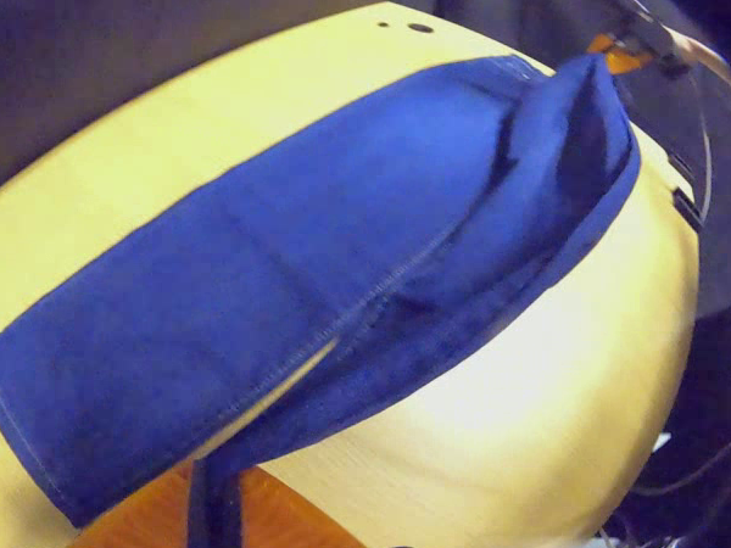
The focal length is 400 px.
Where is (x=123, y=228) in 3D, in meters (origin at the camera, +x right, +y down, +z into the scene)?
(-0.192, -0.045, 0.269)

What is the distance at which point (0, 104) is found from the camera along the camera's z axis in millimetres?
186

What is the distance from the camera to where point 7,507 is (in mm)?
142

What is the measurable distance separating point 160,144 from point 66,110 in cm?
11.0

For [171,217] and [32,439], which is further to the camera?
[171,217]

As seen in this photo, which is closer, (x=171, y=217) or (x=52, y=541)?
(x=52, y=541)

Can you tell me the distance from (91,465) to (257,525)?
0.198 meters

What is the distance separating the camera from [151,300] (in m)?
0.249

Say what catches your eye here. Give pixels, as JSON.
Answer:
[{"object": "yellow wooden table", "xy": [528, 430]}]

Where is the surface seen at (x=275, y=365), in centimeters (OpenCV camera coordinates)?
(-5.7, 7.0, 24.8)

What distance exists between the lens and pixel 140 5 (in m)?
0.237

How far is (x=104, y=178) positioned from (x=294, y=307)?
0.224m

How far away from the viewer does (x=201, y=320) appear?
0.250m

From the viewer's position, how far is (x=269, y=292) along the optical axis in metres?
0.273

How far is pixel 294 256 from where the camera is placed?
29.1 cm

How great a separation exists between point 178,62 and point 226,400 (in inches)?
16.26

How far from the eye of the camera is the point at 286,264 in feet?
0.938
